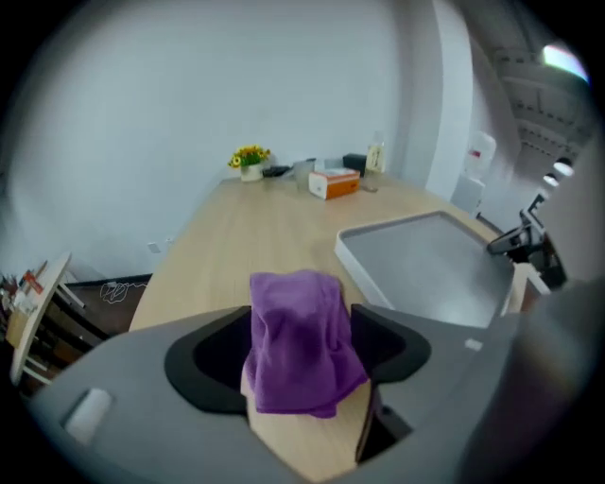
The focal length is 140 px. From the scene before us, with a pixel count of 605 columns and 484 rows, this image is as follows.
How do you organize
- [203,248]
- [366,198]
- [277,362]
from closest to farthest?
[277,362] → [203,248] → [366,198]

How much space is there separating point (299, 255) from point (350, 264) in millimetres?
85

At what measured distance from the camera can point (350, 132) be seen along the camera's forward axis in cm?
72.7

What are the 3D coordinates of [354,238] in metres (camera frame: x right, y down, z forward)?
(0.093, -0.002, 0.247)

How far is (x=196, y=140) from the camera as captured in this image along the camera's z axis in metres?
0.532

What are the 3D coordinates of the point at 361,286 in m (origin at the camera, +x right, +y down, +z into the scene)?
(0.076, 0.062, 0.173)

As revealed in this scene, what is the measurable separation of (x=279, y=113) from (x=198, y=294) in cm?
84.3

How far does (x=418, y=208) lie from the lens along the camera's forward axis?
393 mm

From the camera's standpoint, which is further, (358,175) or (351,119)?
(351,119)

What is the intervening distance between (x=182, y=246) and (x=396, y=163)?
134.4 centimetres

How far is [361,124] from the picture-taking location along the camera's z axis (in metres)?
0.706

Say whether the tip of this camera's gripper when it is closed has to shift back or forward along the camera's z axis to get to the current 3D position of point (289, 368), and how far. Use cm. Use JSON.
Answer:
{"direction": "back", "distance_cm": 2.1}

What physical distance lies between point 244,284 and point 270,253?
0.071m

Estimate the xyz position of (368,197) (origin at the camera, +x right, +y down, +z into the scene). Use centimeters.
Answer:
(22.3, -14.6, 45.3)

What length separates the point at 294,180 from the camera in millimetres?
615

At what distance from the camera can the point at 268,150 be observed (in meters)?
0.675

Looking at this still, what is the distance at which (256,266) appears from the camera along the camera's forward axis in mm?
219

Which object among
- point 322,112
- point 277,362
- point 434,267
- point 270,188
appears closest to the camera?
point 277,362

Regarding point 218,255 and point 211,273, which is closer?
point 211,273

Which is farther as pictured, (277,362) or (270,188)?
(270,188)

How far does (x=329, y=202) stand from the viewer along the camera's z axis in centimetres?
41.4

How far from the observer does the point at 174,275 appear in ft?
0.646

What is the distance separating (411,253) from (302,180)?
405 mm

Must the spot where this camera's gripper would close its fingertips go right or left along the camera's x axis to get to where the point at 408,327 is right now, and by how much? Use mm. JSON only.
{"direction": "right", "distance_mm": 38}

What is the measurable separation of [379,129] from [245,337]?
117.3 cm

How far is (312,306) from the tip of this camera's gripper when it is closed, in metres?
0.008

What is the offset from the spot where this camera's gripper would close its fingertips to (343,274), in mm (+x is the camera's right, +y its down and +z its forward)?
(51, -2, 91)
